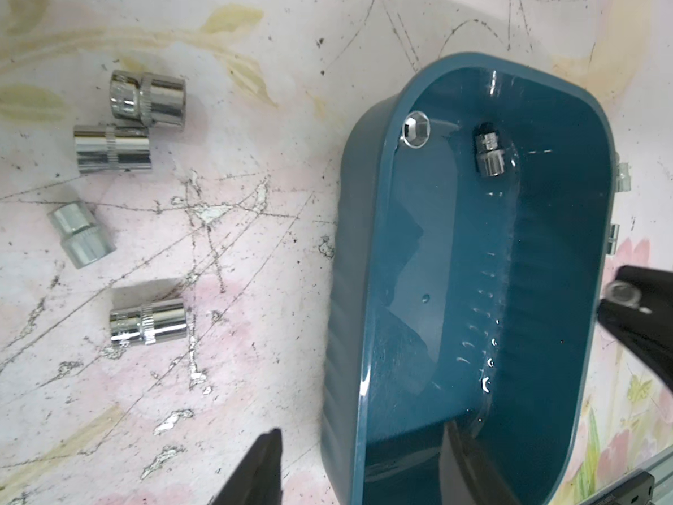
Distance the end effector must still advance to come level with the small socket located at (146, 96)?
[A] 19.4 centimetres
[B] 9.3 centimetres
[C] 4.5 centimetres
B
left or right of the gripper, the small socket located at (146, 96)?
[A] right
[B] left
B
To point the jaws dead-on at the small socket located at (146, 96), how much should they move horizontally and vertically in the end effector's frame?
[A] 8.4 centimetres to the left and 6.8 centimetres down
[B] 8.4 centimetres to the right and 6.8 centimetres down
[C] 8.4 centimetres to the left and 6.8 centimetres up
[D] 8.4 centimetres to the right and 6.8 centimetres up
C
